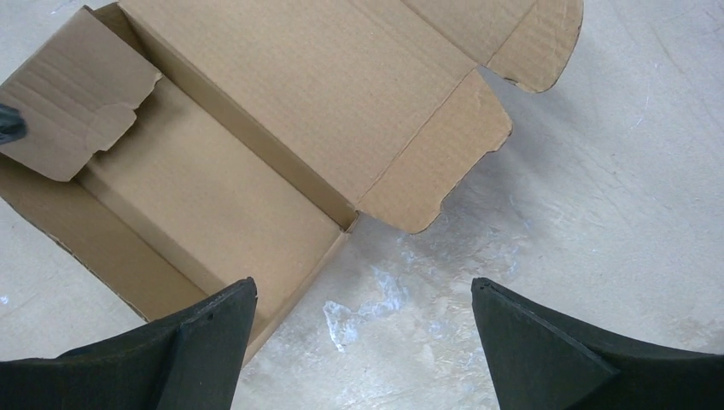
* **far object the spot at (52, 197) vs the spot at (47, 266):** the spot at (47, 266)
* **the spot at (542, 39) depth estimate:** 162 mm
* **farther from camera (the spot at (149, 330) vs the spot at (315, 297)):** the spot at (315, 297)
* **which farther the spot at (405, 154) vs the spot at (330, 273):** the spot at (330, 273)
